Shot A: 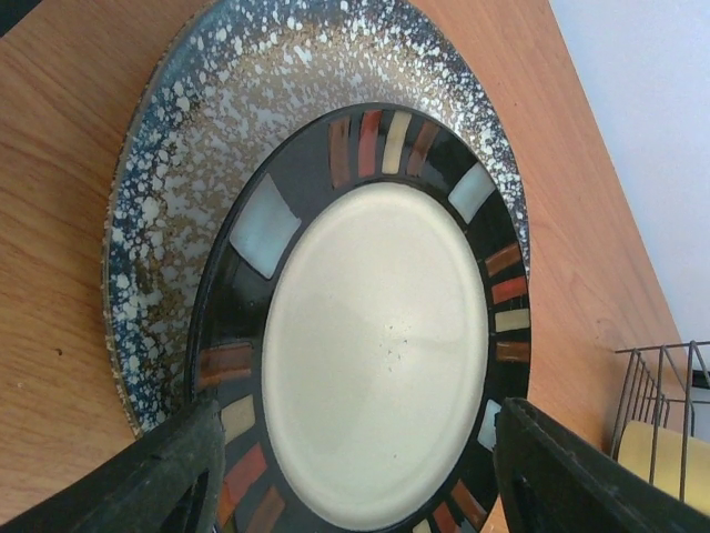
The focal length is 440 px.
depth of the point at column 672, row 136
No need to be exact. 480 mm.
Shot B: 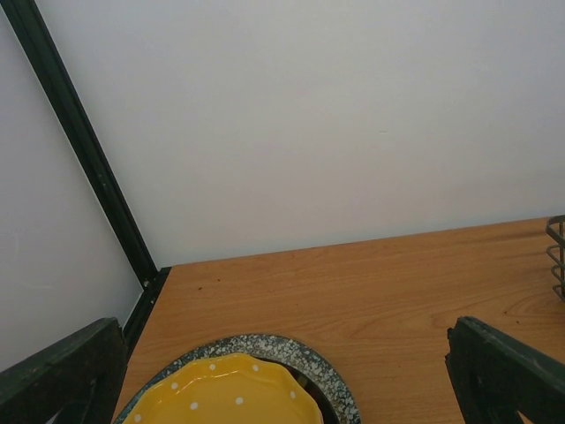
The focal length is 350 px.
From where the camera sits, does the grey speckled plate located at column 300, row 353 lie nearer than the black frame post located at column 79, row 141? Yes.
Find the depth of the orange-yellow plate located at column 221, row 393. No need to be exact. 351 mm.
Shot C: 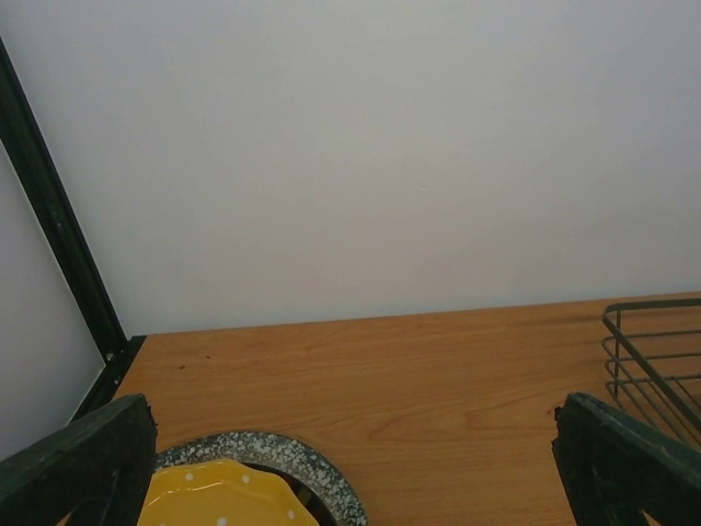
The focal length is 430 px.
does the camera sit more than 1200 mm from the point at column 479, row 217 No.
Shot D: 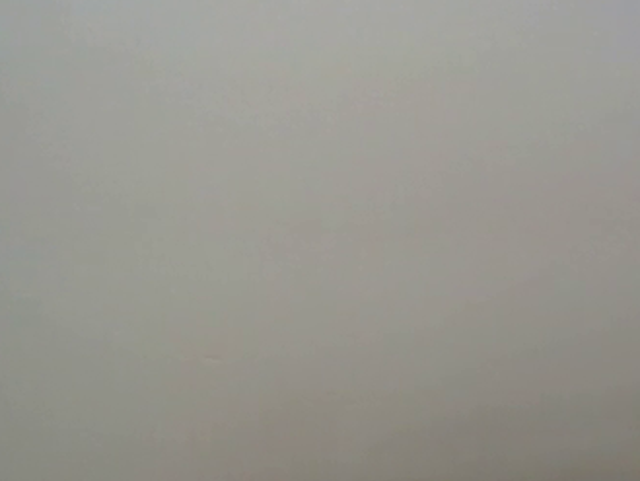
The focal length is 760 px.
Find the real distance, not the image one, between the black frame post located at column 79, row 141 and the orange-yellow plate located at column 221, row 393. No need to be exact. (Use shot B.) 438 mm.
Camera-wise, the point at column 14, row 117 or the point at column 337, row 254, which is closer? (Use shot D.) The point at column 14, row 117.
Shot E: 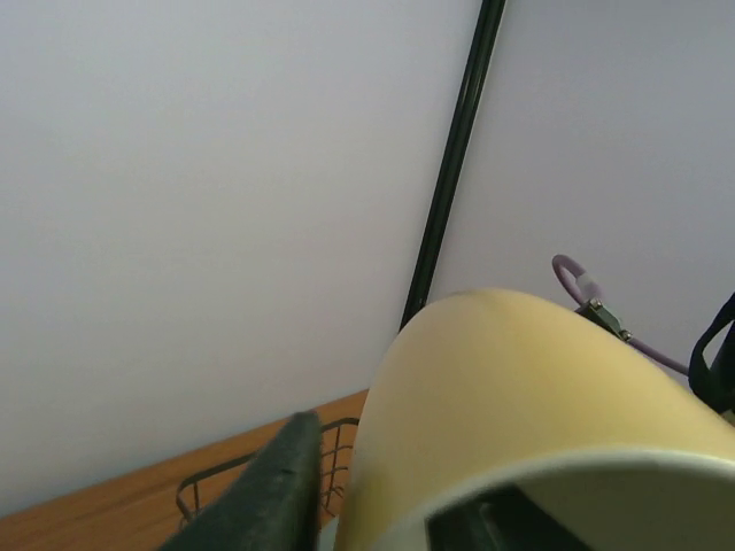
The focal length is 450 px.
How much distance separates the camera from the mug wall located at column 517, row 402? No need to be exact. 73 mm.
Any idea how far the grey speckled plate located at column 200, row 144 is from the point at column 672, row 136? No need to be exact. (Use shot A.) 537 mm.
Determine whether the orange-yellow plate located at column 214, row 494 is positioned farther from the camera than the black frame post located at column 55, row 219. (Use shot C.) No.
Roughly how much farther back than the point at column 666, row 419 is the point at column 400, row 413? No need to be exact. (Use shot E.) 22 mm.
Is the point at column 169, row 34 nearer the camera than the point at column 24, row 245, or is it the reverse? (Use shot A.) The point at column 24, row 245.
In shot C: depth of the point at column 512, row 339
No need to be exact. 575 mm.
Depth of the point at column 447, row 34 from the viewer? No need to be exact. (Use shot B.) 471 mm.
